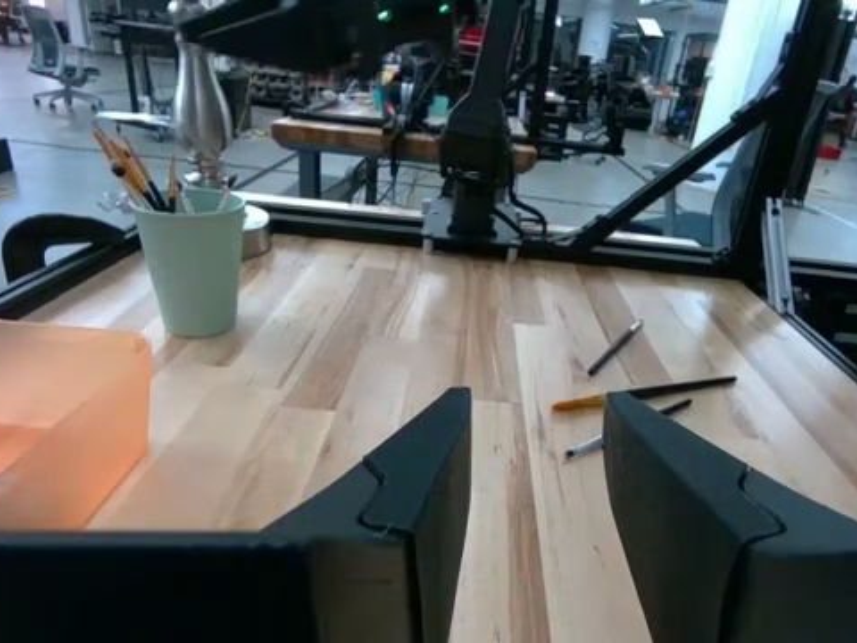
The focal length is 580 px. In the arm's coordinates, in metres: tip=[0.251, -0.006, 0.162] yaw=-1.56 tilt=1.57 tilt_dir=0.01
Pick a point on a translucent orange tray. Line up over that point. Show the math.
Translucent orange tray: pixel (52, 377)
Where the gripper would land: below the picture
Error right in the picture ≈ -0.263 m
Error up in the picture ≈ 0.214 m
Picture right, in the arm's axes = (cos(yaw), sin(yaw)) = (cos(-1.56), sin(-1.56)) = (0.011, -1.000)
Picture up, in the arm's axes = (-sin(yaw), cos(yaw)) = (1.000, 0.011)
Move = error right × picture right + error up × picture up = -0.263 × (0.011, -1.000) + 0.214 × (1.000, 0.011) = (0.211, 0.265) m
Goal = tip + move = (0.251, -0.006) + (0.211, 0.265) = (0.462, 0.259) m
Distance to move = √(0.211² + 0.265²) = 0.339 m
Lined up before moving (within 0.02 m)? 0.339 ≥ 0.02, so no
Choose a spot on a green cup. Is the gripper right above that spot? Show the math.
Green cup: pixel (191, 242)
Where the gripper would land: below the picture
Error right in the picture ≈ -0.233 m
Error up in the picture ≈ 0.334 m
Picture right, in the arm's axes = (cos(yaw), sin(yaw)) = (cos(-1.56), sin(-1.56)) = (0.011, -1.000)
Picture up, in the arm's axes = (-sin(yaw), cos(yaw)) = (1.000, 0.011)
Move = error right × picture right + error up × picture up = -0.233 × (0.011, -1.000) + 0.334 × (1.000, 0.011) = (0.331, 0.237) m
Goal = tip + move = (0.251, -0.006) + (0.331, 0.237) = (0.582, 0.231) m
Distance to move = √(0.331² + 0.237²) = 0.407 m
Lined up (within 0.02 m)? 0.407 ≥ 0.02, so no
